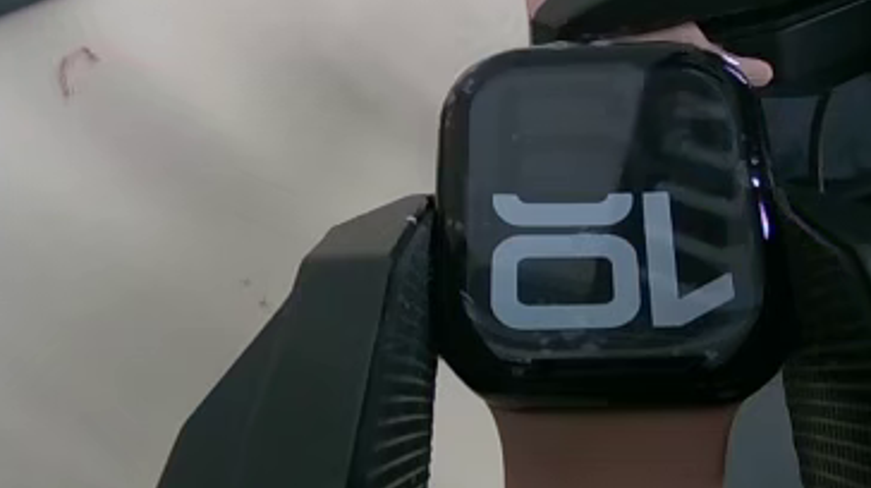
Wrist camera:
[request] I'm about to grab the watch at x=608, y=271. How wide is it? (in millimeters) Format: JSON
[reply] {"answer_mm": 32}
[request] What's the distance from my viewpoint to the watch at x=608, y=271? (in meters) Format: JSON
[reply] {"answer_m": 0.088}
